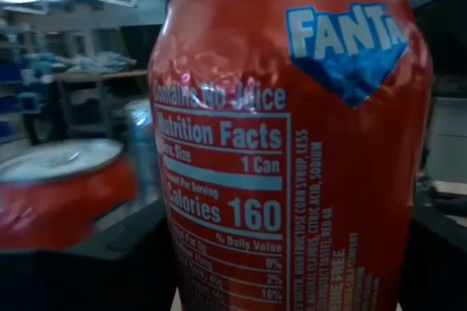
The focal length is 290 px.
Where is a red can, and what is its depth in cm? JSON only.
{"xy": [290, 68], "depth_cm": 4.9}
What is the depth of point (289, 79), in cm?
5.0
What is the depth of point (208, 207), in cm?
6.0
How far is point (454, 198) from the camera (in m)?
0.626
